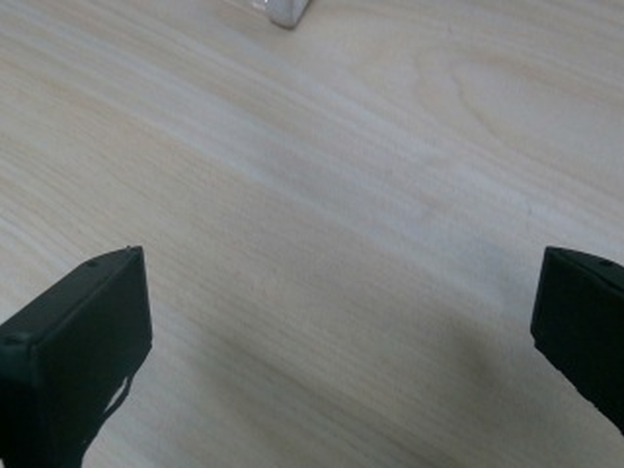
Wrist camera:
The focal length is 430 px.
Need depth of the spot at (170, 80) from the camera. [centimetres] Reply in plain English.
That's 14.6 cm.
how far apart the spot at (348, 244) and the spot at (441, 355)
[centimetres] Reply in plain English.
3.9 cm or so.
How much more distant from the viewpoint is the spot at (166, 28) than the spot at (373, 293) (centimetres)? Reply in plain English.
Around 3.5 cm deeper.
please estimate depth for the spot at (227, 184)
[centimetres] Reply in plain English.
Around 13.2 cm.
